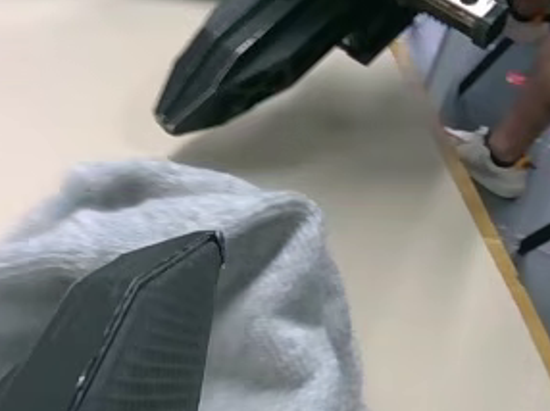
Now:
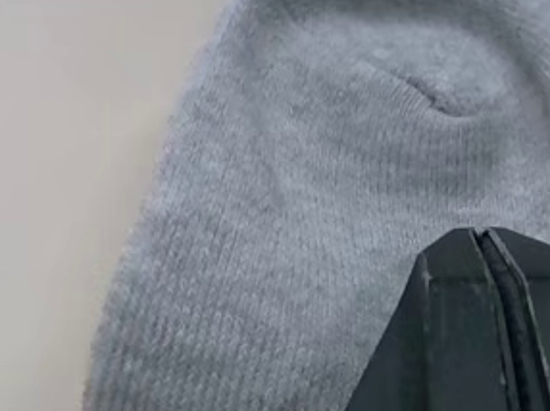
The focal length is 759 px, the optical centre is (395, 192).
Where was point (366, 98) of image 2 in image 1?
hidden
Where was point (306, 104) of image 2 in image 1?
hidden
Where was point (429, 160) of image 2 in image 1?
hidden
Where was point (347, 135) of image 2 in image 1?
hidden
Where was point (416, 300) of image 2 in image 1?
on the gripper
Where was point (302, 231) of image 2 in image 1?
out of view
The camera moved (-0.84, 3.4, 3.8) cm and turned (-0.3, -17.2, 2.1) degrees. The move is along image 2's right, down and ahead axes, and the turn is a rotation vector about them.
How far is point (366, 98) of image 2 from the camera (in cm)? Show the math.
In image 1: hidden, so can't triangulate
Depth by eye ≈ 13.7 cm
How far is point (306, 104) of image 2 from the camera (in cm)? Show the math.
In image 1: hidden, so can't triangulate
Depth by eye ≈ 13.5 cm
